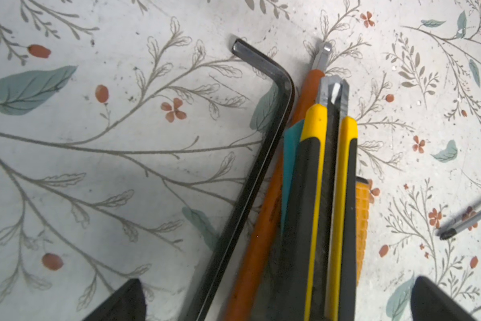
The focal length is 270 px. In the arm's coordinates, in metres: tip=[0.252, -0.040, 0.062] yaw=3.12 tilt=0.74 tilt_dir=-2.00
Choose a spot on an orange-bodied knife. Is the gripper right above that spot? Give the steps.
Orange-bodied knife: pixel (257, 252)
Going straight down, the gripper lands at: (242, 264)
Gap right in the image ~ 0.007 m
Gap up in the image ~ 0.005 m
Image right, in the arm's axes = (cos(yaw), sin(yaw)) = (cos(3.12), sin(3.12)) = (-1.000, 0.022)
Image up, in the arm's axes = (-sin(yaw), cos(yaw)) = (-0.022, -1.000)
Move = gap right * image right + gap up * image up = 0.007 * (-1.000, 0.022) + 0.005 * (-0.022, -1.000) = (-0.007, -0.005) m
Goal = tip + move = (0.252, -0.040) + (-0.007, -0.005) = (0.245, -0.045) m
Length of the move = sqrt((-0.007)**2 + (-0.005)**2) = 0.009 m
Lined up (within 0.02 m)? 0.009 < 0.02, so yes
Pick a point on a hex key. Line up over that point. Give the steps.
Hex key: pixel (247, 198)
Going straight down, the gripper lands at: (242, 264)
Gap right in the image ~ 0.002 m
Gap up in the image ~ 0.031 m
Image right, in the arm's axes = (cos(yaw), sin(yaw)) = (cos(3.12), sin(3.12)) = (-1.000, 0.022)
Image up, in the arm's axes = (-sin(yaw), cos(yaw)) = (-0.022, -1.000)
Move = gap right * image right + gap up * image up = 0.002 * (-1.000, 0.022) + 0.031 * (-0.022, -1.000) = (-0.003, -0.031) m
Goal = tip + move = (0.252, -0.040) + (-0.003, -0.031) = (0.249, -0.071) m
Length of the move = sqrt((-0.003)**2 + (-0.031)**2) = 0.031 m
Lined up before the move (within 0.02 m)? 0.031 >= 0.02, so no
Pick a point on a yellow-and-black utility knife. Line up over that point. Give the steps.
Yellow-and-black utility knife: pixel (325, 190)
Going straight down, the gripper lands at: (242, 264)
Gap right in the image ~ 0.032 m
Gap up in the image ~ 0.035 m
Image right, in the arm's axes = (cos(yaw), sin(yaw)) = (cos(3.12), sin(3.12)) = (-1.000, 0.022)
Image up, in the arm's axes = (-sin(yaw), cos(yaw)) = (-0.022, -1.000)
Move = gap right * image right + gap up * image up = 0.032 * (-1.000, 0.022) + 0.035 * (-0.022, -1.000) = (-0.033, -0.034) m
Goal = tip + move = (0.252, -0.040) + (-0.033, -0.034) = (0.219, -0.074) m
Length of the move = sqrt((-0.033)**2 + (-0.034)**2) = 0.047 m
Lined up before the move (within 0.02 m)? 0.047 >= 0.02, so no
